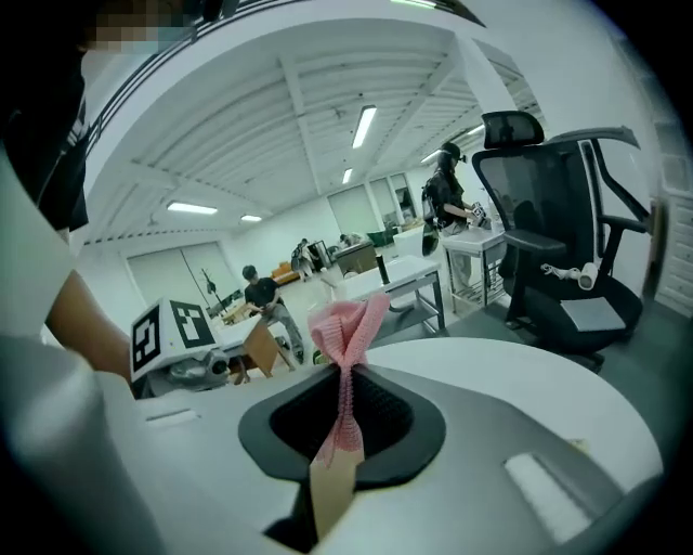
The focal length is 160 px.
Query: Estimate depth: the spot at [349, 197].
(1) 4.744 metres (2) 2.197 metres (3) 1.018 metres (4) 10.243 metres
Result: 1
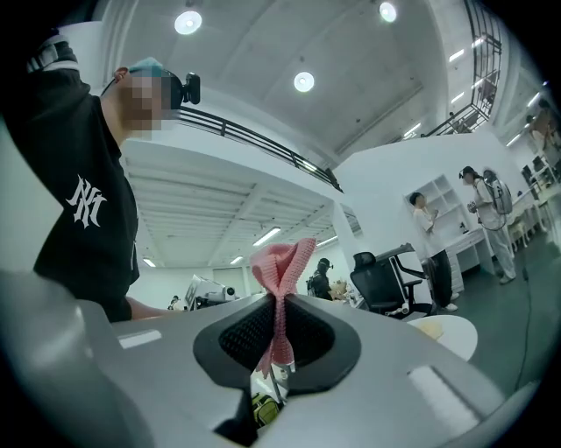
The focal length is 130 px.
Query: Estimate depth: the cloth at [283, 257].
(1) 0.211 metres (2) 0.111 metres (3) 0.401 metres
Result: 2
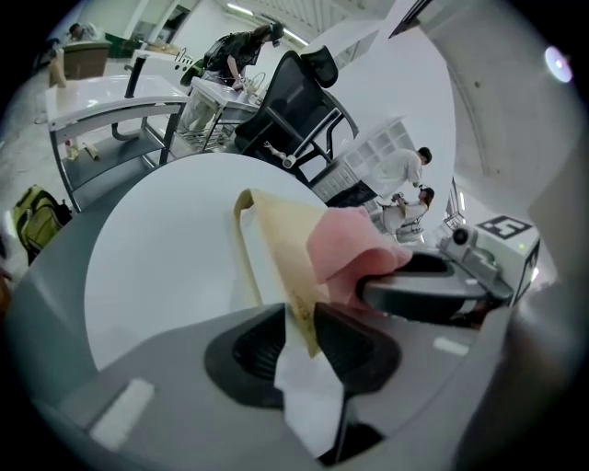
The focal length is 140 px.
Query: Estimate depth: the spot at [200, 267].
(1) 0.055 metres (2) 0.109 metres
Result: 2
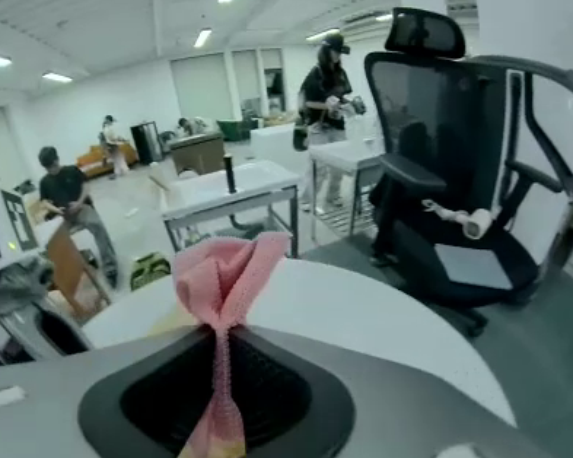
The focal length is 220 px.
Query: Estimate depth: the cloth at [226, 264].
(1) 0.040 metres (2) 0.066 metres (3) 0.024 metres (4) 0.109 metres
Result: 4
